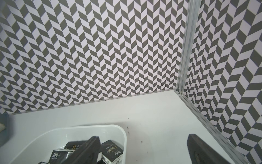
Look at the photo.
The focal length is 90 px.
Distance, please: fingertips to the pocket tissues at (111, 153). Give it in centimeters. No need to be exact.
approx. 19cm
